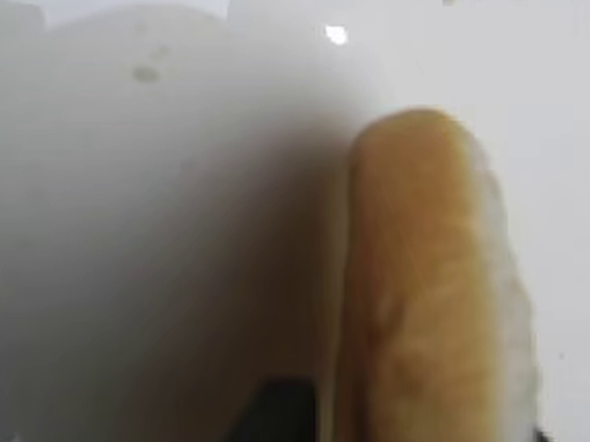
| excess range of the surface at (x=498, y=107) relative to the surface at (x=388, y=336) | 3.0 inches |
